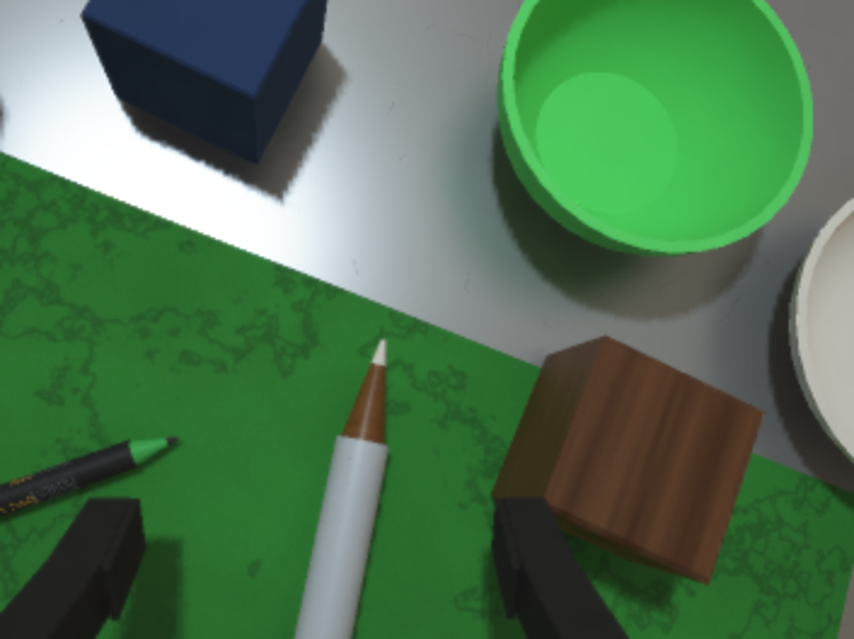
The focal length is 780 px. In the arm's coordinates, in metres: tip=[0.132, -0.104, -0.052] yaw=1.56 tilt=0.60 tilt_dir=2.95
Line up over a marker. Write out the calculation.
Marker: at (335, 582)
Going straight down, the gripper lands at: (309, 509)
Offset right in the image ≈ 0.005 m
Offset up in the image ≈ -0.017 m
Image right, in the arm's axes = (cos(yaw), sin(yaw)) = (cos(1.56), sin(1.56)) = (0.011, 1.000)
Image up, in the arm's axes = (-sin(yaw), cos(yaw)) = (-1.000, 0.011)
Move = offset right × image right + offset up × image up = 0.005 × (0.011, 1.000) + (-0.017) × (-1.000, 0.011) = (0.017, 0.005) m
Goal = tip + move = (0.132, -0.104) + (0.017, 0.005) = (0.149, -0.099) m
Distance to move = √(0.017² + 0.005²) = 0.018 m
Lined up already (within 0.02 m)? 0.018 < 0.02, so yes
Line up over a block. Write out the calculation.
Block: at (632, 456)
Going straight down, the gripper lands at: (309, 509)
Offset right in the image ≈ 0.074 m
Offset up in the image ≈ 0.015 m
Image right, in the arm's axes = (cos(yaw), sin(yaw)) = (cos(1.56), sin(1.56)) = (0.011, 1.000)
Image up, in the arm's axes = (-sin(yaw), cos(yaw)) = (-1.000, 0.011)
Move = offset right × image right + offset up × image up = 0.074 × (0.011, 1.000) + 0.015 × (-1.000, 0.011) = (-0.014, 0.074) m
Goal = tip + move = (0.132, -0.104) + (-0.014, 0.074) = (0.118, -0.030) m
Distance to move = √((-0.014)² + 0.074²) = 0.075 m
Lined up already (within 0.02 m)? 0.075 ≥ 0.02, so no
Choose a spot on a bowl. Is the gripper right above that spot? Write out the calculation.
Bowl: at (654, 102)
Going straight down, the gripper lands at: (309, 509)
Offset right in the image ≈ 0.108 m
Offset up in the image ≈ 0.126 m
Image right, in the arm's axes = (cos(yaw), sin(yaw)) = (cos(1.56), sin(1.56)) = (0.011, 1.000)
Image up, in the arm's axes = (-sin(yaw), cos(yaw)) = (-1.000, 0.011)
Move = offset right × image right + offset up × image up = 0.108 × (0.011, 1.000) + 0.126 × (-1.000, 0.011) = (-0.125, 0.109) m
Goal = tip + move = (0.132, -0.104) + (-0.125, 0.109) = (0.007, 0.005) m
Distance to move = √((-0.125)² + 0.109²) = 0.166 m
Lined up (within 0.02 m)? 0.166 ≥ 0.02, so no
